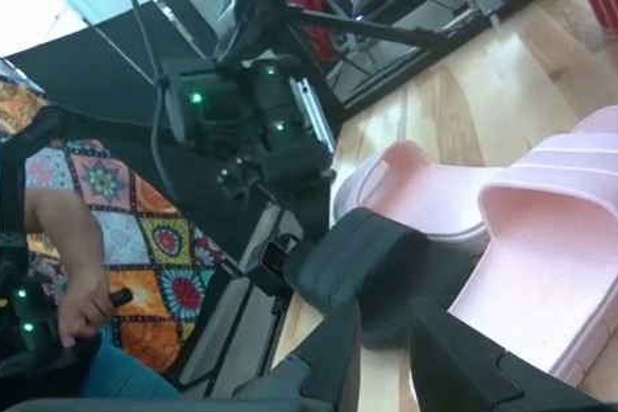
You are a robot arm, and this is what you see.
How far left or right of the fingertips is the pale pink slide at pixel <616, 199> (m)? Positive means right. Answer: 0.127
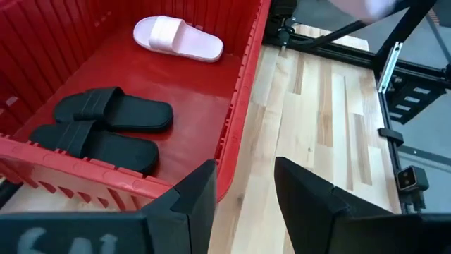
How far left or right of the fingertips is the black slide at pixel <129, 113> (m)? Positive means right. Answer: -0.220
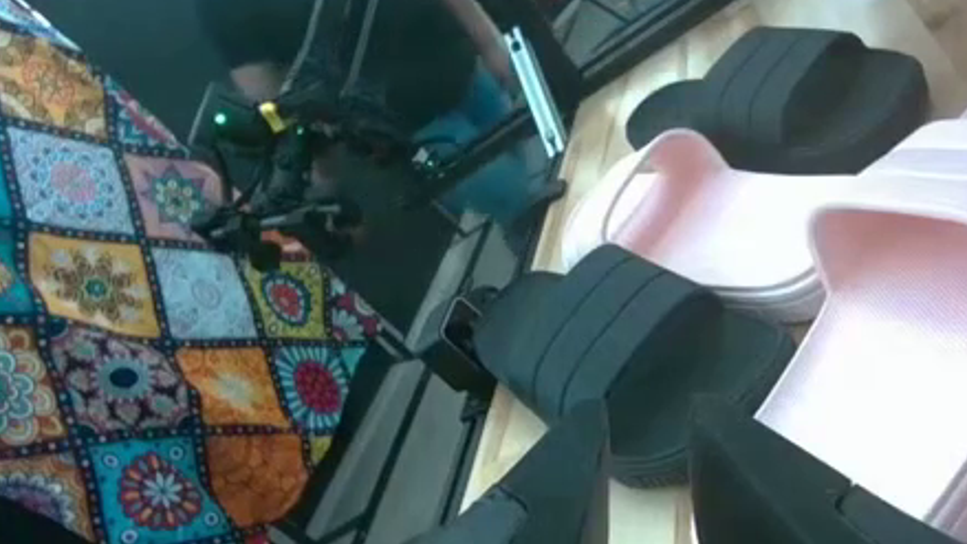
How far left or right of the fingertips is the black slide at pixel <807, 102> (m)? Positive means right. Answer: 0.115
